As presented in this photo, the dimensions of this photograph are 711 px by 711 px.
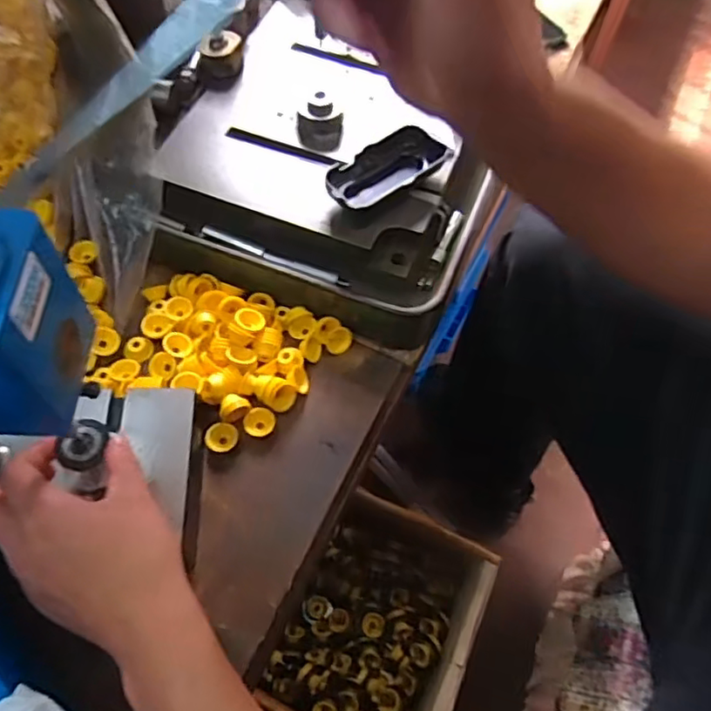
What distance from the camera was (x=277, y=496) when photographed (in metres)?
0.461

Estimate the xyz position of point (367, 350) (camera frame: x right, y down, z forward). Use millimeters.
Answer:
(8, -4, 528)

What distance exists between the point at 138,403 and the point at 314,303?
0.553 feet

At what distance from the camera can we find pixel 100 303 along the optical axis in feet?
1.705

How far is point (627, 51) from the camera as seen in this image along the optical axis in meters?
1.496

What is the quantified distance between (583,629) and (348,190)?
472 mm

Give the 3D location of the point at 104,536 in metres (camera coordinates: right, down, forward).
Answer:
(-0.129, 0.093, 0.298)

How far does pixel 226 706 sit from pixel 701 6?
187.9 cm

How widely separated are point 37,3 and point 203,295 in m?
0.323

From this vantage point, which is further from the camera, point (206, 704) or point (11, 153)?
point (11, 153)

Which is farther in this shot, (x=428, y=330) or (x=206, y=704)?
(x=428, y=330)

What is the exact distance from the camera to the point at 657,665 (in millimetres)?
444

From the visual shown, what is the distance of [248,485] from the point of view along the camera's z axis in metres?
0.460

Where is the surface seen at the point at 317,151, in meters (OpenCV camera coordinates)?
(-0.037, -0.186, 0.551)

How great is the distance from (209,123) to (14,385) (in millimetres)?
396

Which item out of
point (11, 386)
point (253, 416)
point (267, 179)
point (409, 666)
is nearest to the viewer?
point (11, 386)

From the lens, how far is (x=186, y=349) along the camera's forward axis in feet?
1.645

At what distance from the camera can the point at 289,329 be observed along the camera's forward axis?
530mm

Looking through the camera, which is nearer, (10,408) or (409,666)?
(10,408)

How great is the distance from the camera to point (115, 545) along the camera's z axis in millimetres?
296

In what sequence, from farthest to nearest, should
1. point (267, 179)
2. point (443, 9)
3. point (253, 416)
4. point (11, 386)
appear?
point (267, 179), point (253, 416), point (11, 386), point (443, 9)

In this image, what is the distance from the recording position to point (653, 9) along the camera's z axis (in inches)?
61.39

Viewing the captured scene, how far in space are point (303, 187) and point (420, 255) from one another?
118mm
